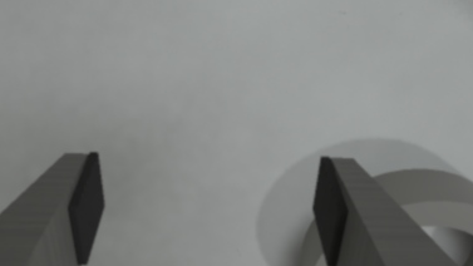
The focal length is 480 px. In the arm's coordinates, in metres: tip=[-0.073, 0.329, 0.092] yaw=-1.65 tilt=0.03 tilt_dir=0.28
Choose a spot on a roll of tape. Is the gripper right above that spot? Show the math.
Roll of tape: pixel (432, 207)
Where the gripper would land: (214, 45)
Error right in the image ≈ 0.096 m
Error up in the image ≈ -0.062 m
Image right, in the arm's axes = (cos(yaw), sin(yaw)) = (cos(-1.65), sin(-1.65)) = (-0.079, -0.997)
Image up, in the arm's axes = (-sin(yaw), cos(yaw)) = (0.997, -0.079)
Move = error right × image right + error up × image up = 0.096 × (-0.079, -0.997) + (-0.062) × (0.997, -0.079) = (-0.069, -0.091) m
Target = tip + move = (-0.073, 0.329) + (-0.069, -0.091) = (-0.142, 0.238) m
Length of the move = √((-0.069)² + (-0.091)²) = 0.114 m
Lined up (within 0.02 m)? 0.114 ≥ 0.02, so no
